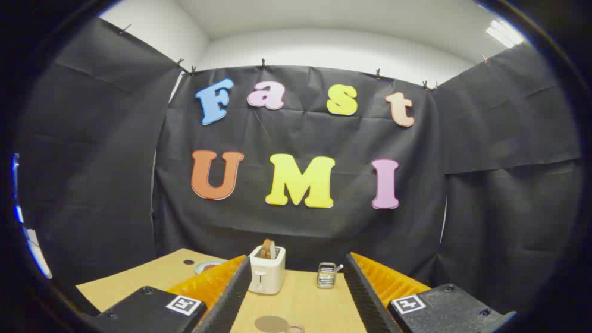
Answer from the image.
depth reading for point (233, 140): 1099 millimeters
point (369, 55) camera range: 1256 millimeters
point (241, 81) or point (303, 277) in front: Point (303, 277)
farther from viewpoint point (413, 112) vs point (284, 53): Point (284, 53)
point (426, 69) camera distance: 1180 millimeters
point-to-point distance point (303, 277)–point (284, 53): 1713 millimeters
